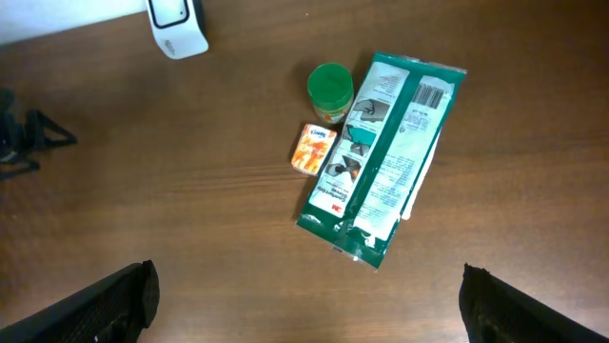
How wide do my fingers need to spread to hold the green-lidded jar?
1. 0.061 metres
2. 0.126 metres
1
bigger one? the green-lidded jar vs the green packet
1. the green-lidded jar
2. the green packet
2
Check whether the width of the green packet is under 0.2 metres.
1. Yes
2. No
1
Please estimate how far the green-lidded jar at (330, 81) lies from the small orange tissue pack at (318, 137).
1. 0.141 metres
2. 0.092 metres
2
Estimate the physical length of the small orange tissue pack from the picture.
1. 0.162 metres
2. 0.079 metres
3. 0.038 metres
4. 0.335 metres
2
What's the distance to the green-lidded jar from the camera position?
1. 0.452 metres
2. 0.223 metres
1
